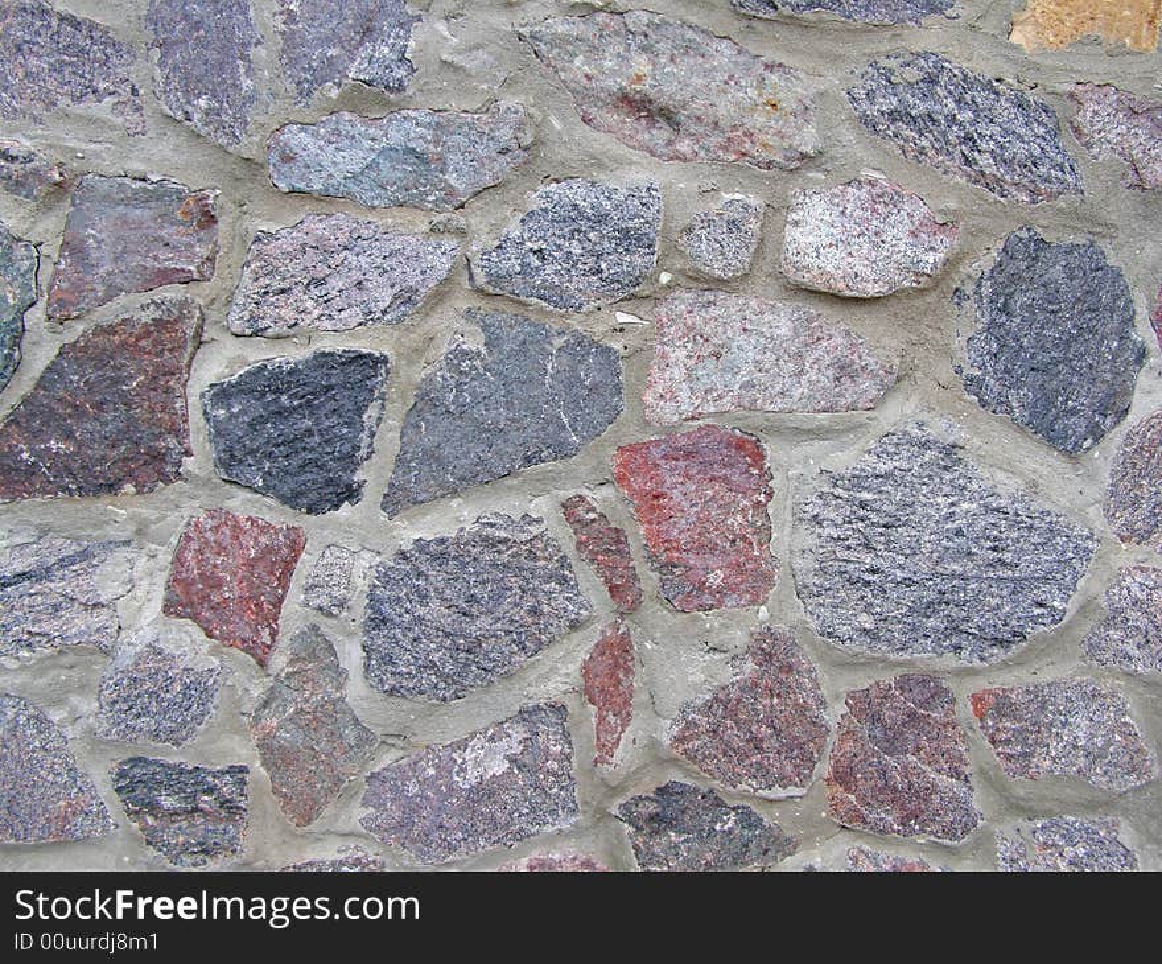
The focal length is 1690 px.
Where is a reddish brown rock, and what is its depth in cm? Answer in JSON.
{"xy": [703, 515], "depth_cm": 172.7}
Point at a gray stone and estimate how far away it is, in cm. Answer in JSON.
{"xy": [502, 407], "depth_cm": 169.2}
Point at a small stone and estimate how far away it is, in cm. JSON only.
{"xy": [931, 555], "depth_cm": 175.2}
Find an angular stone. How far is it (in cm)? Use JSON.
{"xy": [679, 90], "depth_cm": 168.0}
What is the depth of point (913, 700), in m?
1.775
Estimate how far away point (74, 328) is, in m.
1.626
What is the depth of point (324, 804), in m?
1.706
